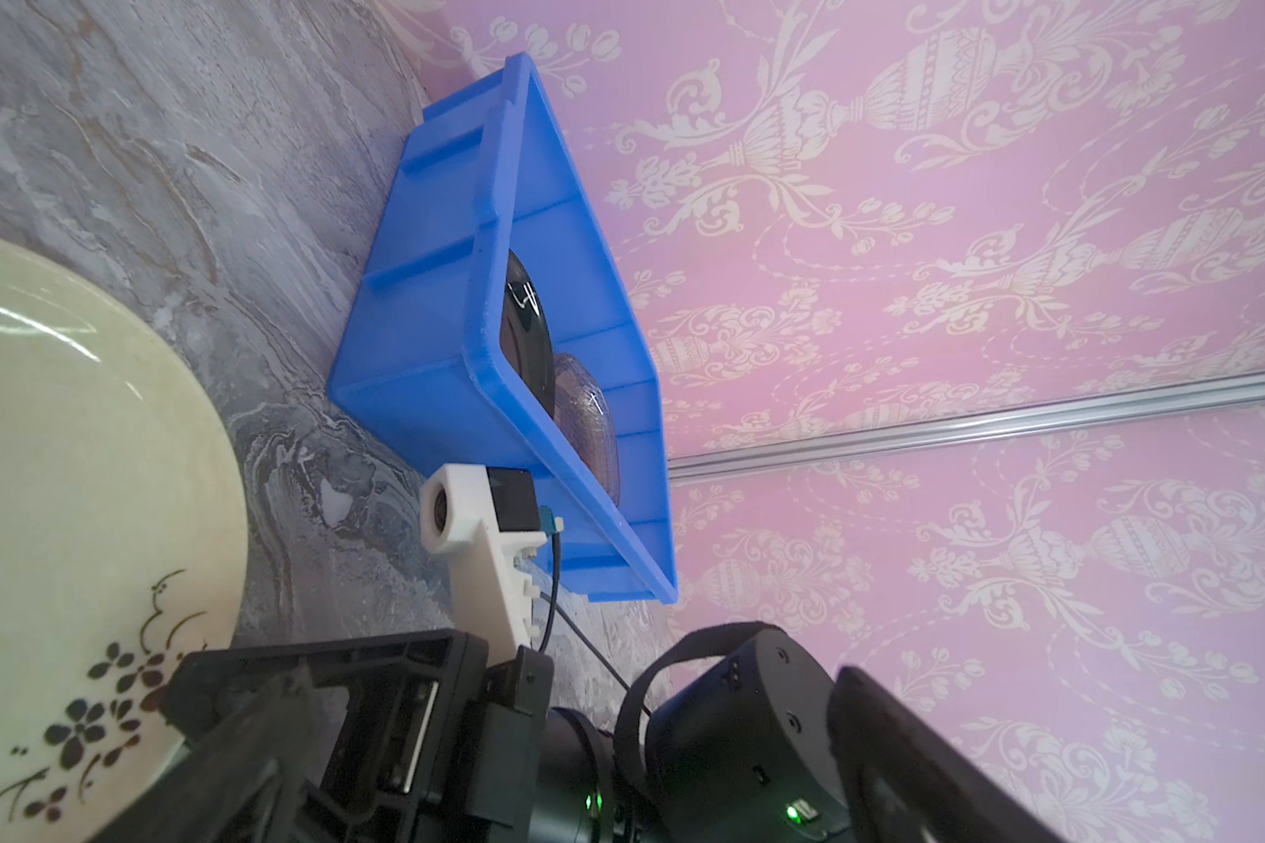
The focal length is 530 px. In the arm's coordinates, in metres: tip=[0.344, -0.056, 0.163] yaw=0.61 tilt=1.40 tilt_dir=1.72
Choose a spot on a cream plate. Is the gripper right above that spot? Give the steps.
Cream plate: pixel (35, 532)
Where the gripper would land: (43, 726)
Error right in the image ≈ -0.022 m
Error up in the image ≈ 0.041 m
Image right, in the arm's axes = (cos(yaw), sin(yaw)) = (cos(0.61), sin(0.61)) = (0.820, 0.573)
Image up, in the arm's axes = (-sin(yaw), cos(yaw)) = (-0.573, 0.820)
Move = error right * image right + error up * image up = -0.022 * (0.820, 0.573) + 0.041 * (-0.573, 0.820) = (-0.042, 0.021) m
Target = tip + move = (0.344, -0.056) + (-0.042, 0.021) = (0.302, -0.035) m
Length of the move = sqrt((-0.042)^2 + 0.021^2) = 0.047 m
Lined up (within 0.02 m)? 0.047 >= 0.02, so no
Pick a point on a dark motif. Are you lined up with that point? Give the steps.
Dark motif: pixel (98, 723)
Where the gripper would land: (43, 726)
Error right in the image ≈ 0.012 m
Error up in the image ≈ 0.001 m
Image right, in the arm's axes = (cos(yaw), sin(yaw)) = (cos(0.61), sin(0.61)) = (0.820, 0.573)
Image up, in the arm's axes = (-sin(yaw), cos(yaw)) = (-0.573, 0.820)
Move = error right * image right + error up * image up = 0.012 * (0.820, 0.573) + 0.001 * (-0.573, 0.820) = (0.009, 0.008) m
Target = tip + move = (0.344, -0.056) + (0.009, 0.008) = (0.353, -0.048) m
Length of the move = sqrt(0.009^2 + 0.008^2) = 0.012 m
Lined up (within 0.02 m)? 0.012 < 0.02, so yes
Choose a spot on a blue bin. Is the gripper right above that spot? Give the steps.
Blue bin: pixel (426, 384)
Where the gripper would land: (43, 726)
Error right in the image ≈ 0.055 m
Error up in the image ≈ 0.125 m
Image right, in the arm's axes = (cos(yaw), sin(yaw)) = (cos(0.61), sin(0.61)) = (0.820, 0.573)
Image up, in the arm's axes = (-sin(yaw), cos(yaw)) = (-0.573, 0.820)
Move = error right * image right + error up * image up = 0.055 * (0.820, 0.573) + 0.125 * (-0.573, 0.820) = (-0.027, 0.134) m
Target = tip + move = (0.344, -0.056) + (-0.027, 0.134) = (0.317, 0.078) m
Length of the move = sqrt((-0.027)^2 + 0.134^2) = 0.137 m
Lined up (within 0.02 m)? 0.137 >= 0.02, so no
